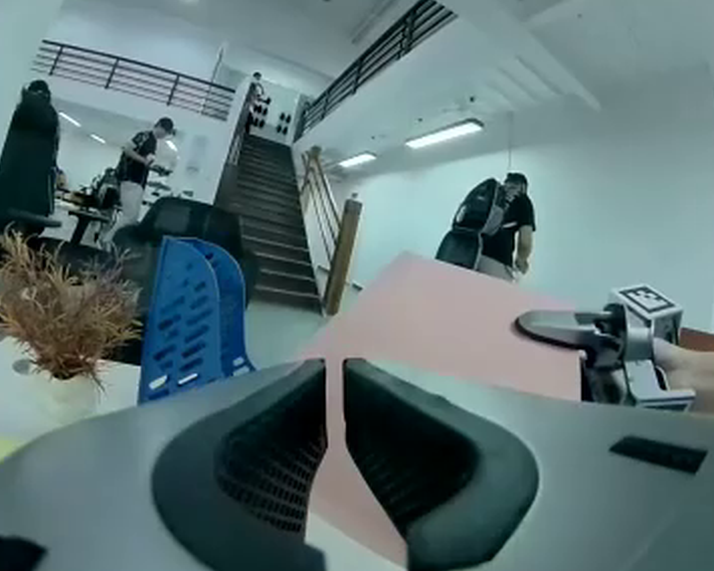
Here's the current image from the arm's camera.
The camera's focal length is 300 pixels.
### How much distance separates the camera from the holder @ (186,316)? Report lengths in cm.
I'd say 36.4 cm.

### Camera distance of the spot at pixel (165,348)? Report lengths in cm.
Roughly 37.1 cm.

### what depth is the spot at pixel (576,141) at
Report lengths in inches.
About 85.6 in from the camera.

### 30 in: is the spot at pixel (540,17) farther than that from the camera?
yes

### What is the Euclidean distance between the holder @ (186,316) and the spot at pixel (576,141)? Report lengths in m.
Straight line: 3.073 m.

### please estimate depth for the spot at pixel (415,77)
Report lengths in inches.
Depth: 96.2 in.

